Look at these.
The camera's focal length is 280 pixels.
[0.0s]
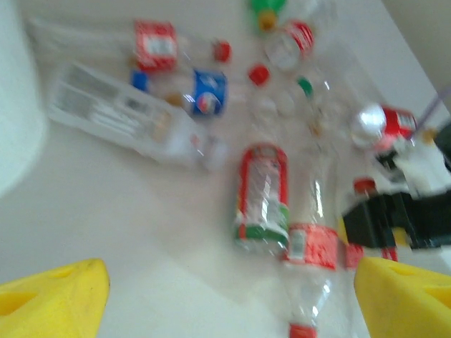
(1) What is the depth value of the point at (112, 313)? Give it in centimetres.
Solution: 28.4 centimeters
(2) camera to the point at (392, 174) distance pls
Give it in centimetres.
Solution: 35.4 centimeters
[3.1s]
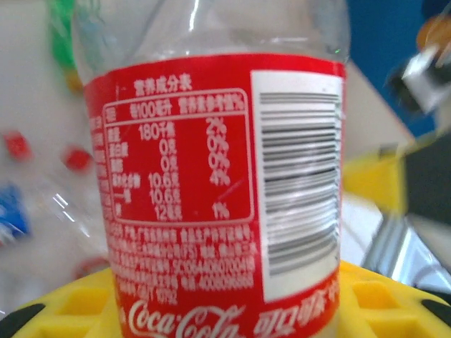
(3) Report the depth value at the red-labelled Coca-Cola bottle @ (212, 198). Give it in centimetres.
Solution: 5.0 centimeters
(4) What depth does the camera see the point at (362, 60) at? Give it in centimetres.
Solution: 56.6 centimeters
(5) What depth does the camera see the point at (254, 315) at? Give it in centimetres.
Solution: 5.2 centimeters
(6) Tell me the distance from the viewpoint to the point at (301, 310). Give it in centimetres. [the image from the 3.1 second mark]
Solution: 5.5 centimeters
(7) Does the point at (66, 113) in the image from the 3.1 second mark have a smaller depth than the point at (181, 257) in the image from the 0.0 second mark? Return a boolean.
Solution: False
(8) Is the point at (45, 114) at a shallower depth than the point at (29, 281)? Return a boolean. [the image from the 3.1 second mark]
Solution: False
